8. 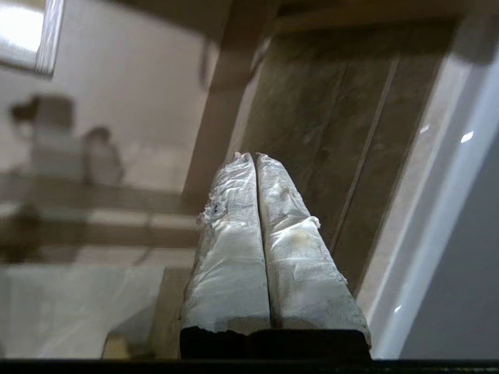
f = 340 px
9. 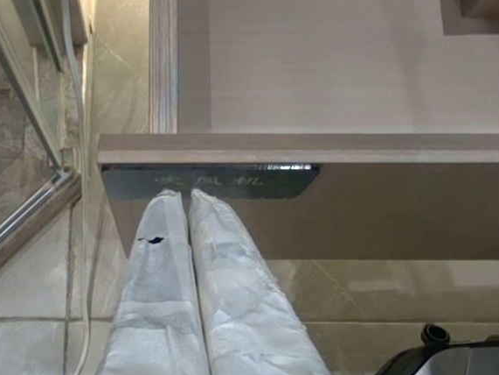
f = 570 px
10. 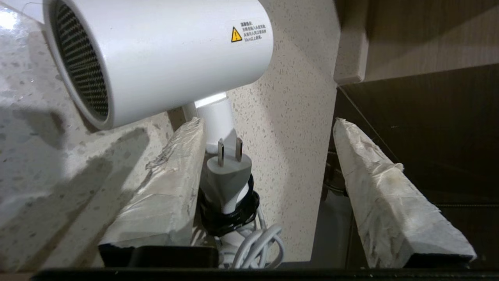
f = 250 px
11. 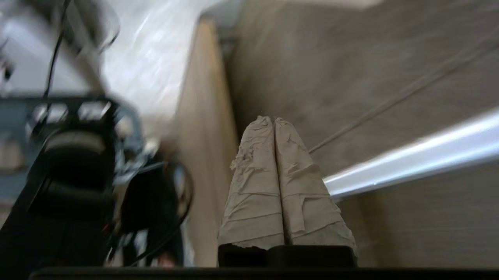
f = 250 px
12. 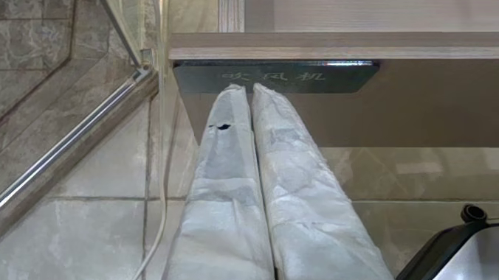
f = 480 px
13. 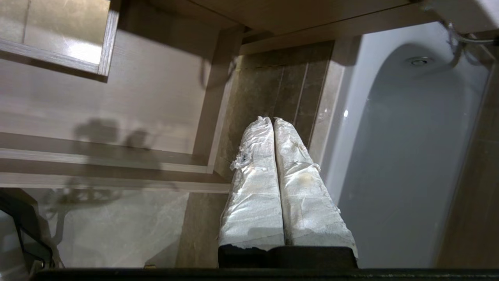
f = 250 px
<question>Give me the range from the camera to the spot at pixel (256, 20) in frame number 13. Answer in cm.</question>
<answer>44.7</answer>
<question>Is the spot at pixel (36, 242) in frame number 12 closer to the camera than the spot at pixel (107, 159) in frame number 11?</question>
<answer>No</answer>
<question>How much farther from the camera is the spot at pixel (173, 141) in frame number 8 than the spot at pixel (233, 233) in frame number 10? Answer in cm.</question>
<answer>33.0</answer>
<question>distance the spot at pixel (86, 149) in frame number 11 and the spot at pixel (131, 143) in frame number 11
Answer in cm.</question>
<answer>8.1</answer>
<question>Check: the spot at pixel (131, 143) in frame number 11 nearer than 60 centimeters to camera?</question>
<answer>Yes</answer>
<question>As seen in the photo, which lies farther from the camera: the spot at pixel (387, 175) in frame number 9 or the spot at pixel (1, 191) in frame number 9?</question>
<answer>spot at pixel (1, 191) in frame number 9</answer>
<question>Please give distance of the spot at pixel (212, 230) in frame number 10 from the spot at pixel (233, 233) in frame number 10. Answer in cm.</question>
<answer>1.5</answer>
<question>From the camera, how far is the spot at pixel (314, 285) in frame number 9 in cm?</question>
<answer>63.9</answer>
